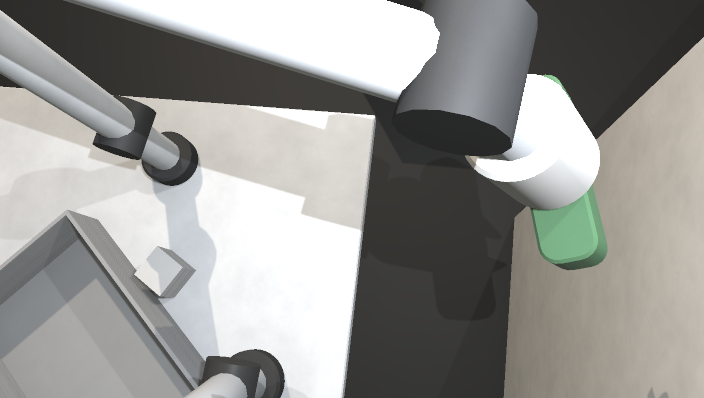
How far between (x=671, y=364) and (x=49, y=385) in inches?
30.37

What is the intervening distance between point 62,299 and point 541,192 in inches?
28.16

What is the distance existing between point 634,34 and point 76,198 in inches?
57.73

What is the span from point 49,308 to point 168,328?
0.655 feet

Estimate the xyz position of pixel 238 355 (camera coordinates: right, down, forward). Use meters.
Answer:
(-0.148, 0.204, 0.719)

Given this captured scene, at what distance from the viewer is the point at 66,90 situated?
1.742ft

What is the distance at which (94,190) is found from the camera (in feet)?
2.709

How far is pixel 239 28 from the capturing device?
0.821 feet

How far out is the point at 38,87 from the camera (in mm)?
506

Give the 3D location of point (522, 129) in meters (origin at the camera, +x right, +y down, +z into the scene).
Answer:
(0.088, -0.036, 0.285)

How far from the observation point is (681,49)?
59.61 inches

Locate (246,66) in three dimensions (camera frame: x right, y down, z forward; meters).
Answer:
(-0.312, -0.392, 1.633)

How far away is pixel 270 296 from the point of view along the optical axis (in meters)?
0.766

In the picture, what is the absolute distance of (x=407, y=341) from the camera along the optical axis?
1421mm

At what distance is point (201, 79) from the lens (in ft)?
5.377

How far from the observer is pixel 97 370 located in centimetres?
76.5
